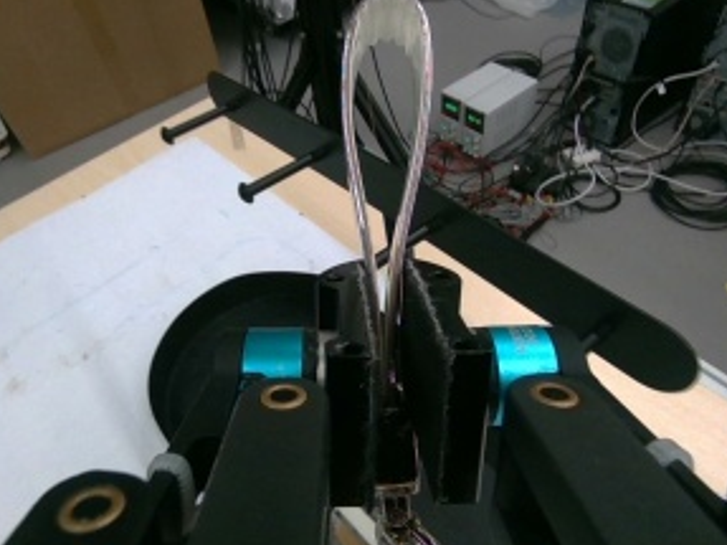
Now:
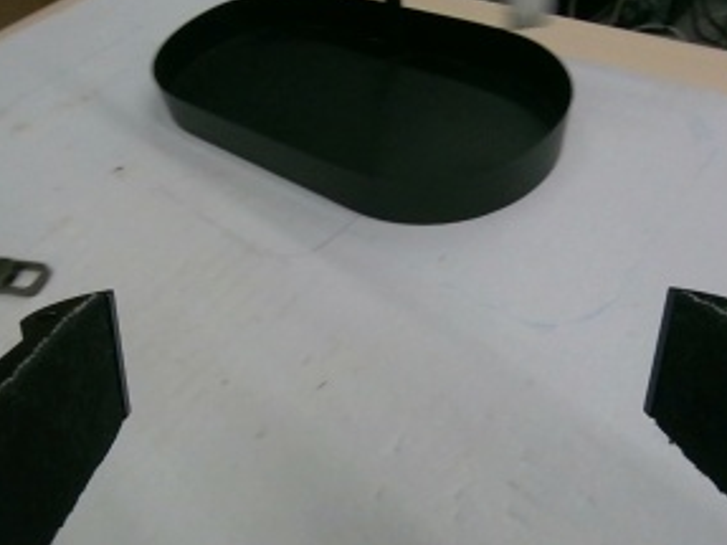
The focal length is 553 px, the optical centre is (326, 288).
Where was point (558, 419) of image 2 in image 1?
out of view
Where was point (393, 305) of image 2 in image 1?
out of view
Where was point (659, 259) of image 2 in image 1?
out of view
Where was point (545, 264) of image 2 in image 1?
out of view
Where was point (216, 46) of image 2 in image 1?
[228, 313]
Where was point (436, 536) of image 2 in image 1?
out of view
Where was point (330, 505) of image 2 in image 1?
out of view
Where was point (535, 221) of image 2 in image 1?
out of view
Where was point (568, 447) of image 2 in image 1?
out of view
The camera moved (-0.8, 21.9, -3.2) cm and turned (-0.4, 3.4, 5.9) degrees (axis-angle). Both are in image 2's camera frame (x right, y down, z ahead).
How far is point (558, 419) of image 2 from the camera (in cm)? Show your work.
Same point in image 1: out of view, so can't triangulate
Depth ≈ 21.1 cm
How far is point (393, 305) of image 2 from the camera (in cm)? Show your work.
Same point in image 1: out of view, so can't triangulate
Depth ≈ 25.8 cm
